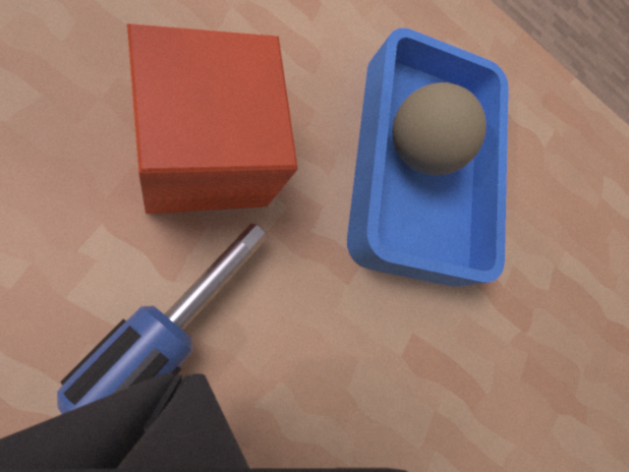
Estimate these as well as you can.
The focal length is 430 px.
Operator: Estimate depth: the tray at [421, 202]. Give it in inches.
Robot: approximately 8.6 in
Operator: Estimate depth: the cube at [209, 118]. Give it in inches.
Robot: approximately 5.5 in
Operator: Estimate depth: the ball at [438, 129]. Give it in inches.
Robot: approximately 7.3 in
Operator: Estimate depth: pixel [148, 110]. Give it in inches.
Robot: approximately 5.3 in
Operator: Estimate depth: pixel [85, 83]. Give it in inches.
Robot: approximately 7.1 in
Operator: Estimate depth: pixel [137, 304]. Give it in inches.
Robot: approximately 6.7 in
